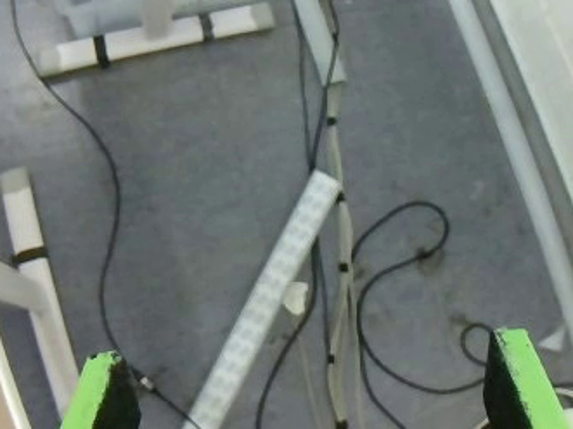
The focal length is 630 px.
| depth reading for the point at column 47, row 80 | 123 cm. |
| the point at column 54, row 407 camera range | 110 cm. |
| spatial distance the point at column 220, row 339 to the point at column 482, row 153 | 69 cm. |
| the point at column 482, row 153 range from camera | 134 cm. |
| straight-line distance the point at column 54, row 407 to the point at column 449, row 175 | 93 cm. |
